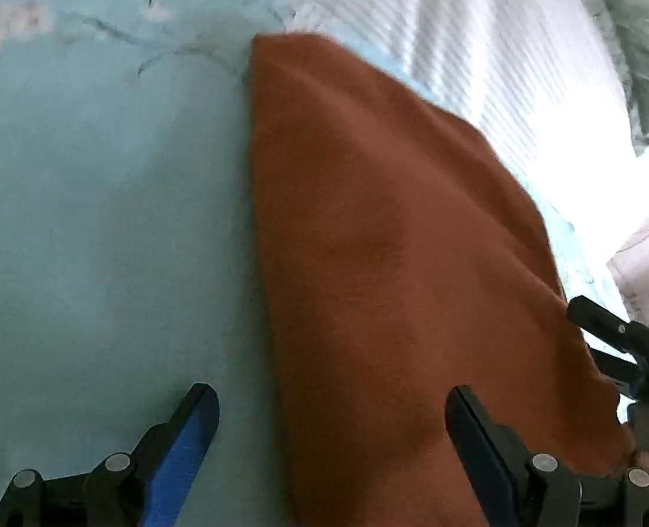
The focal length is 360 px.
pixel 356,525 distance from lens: 9.8 centimeters
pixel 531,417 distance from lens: 17.0 centimeters
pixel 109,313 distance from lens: 10.7 centimeters
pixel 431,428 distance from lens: 12.1 centimeters
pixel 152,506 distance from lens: 5.7 centimeters
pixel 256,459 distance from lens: 11.1 centimeters
